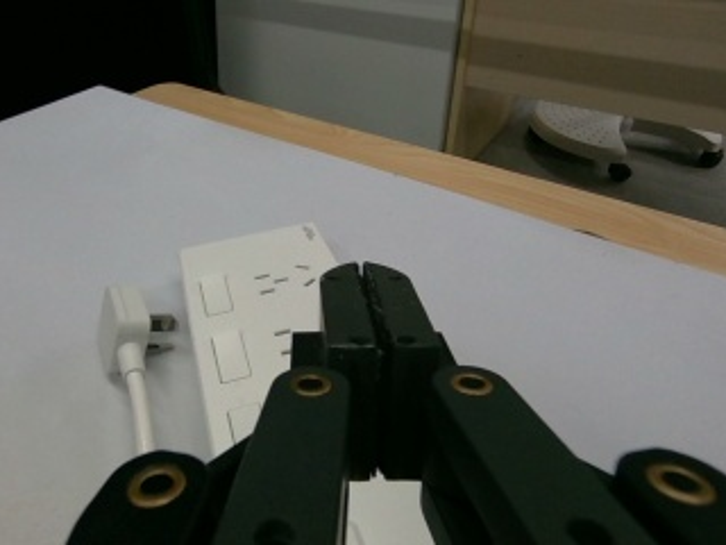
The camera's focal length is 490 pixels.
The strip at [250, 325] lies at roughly 24 centimeters from the camera.
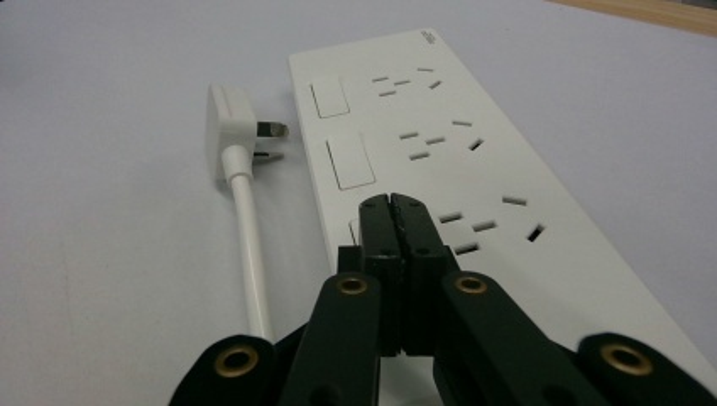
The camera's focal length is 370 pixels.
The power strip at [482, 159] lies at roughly 14 centimeters from the camera.
